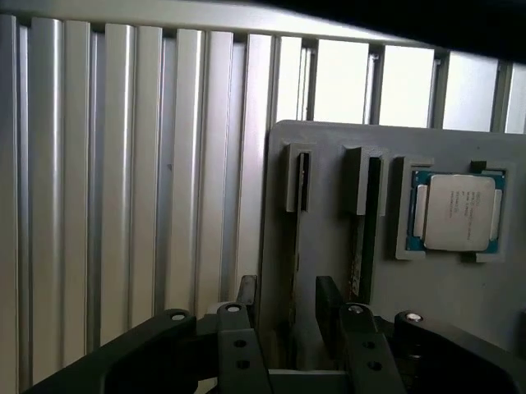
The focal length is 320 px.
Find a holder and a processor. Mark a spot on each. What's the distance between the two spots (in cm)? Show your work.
Holder: pixel (427, 287), depth ≈ 19.5 cm
Processor: pixel (456, 209), depth ≈ 17.7 cm
Gap across the image ≈ 4.8 cm
Depth gap = 19.5 - 17.7 = 1.8 cm
Total distance = √(gap across the image² + depth gap²) = √(4.8² + 1.8²) = 5.1 cm
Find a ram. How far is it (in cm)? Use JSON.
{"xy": [303, 182], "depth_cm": 16.9}
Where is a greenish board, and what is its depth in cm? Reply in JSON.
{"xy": [359, 254], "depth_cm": 18.0}
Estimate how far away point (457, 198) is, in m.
0.176
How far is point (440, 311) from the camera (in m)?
0.196
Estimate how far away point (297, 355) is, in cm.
19.3
